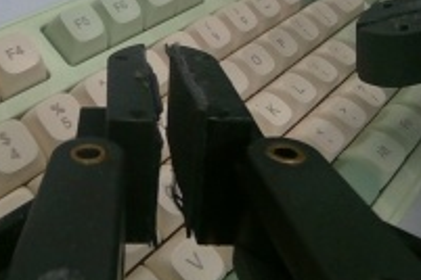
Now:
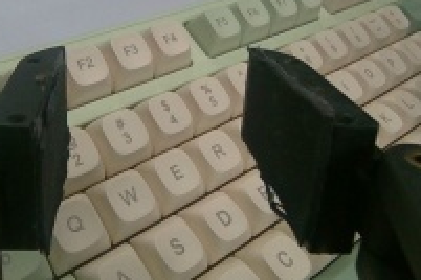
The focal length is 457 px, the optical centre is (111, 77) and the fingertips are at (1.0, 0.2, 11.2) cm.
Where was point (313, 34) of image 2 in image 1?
[193, 22]
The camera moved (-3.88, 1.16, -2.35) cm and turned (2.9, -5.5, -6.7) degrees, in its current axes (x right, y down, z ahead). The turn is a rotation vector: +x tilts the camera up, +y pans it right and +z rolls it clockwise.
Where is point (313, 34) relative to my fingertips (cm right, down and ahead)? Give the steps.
Same point in image 1: (193, 22)
Lens distortion: small
Without the rotation = (193, 22) rotated by (-2.9, 5.5, 6.7) degrees = (243, 57)
Shift in x = 243 - 313 = -70 px
Pixels from centre = 243 - 111 = 132 px
Depth = (focal length × move right - pixels from centre × move ahead) / shift = (457 × (-3.88) - 132 × (-2.35)) / (-70) = (-1773.16 - (-310.2)) / (-70) = -1462.96 / (-70) = 20.9 cm
Right of the camera = (x - centre x) × depth / focal length = (313 - 111) × 20.9 / 457 = 9.2 cm
Down from the camera = (y - centre y) × depth / focal length = (34 - 77) × 20.9 / 457 = -2.0 cm
From the fingertips = (right, down, depth) - fingertips = (9.2, -2.0, 20.9) - (1.0, 0.2, 11.2) = (8.2, -2.2, 9.7) cm
Between the fingers? no
